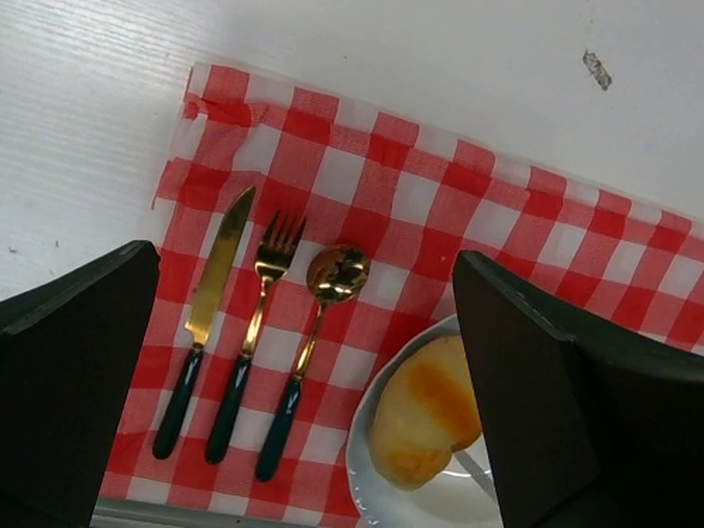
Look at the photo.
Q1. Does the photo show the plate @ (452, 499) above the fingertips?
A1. No.

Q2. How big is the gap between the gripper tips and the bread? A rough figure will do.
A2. The gap from the gripper tips to the bread is around 21 centimetres.

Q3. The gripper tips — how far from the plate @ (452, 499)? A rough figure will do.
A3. Measured at the fingertips, my distance to the plate is 34 centimetres.

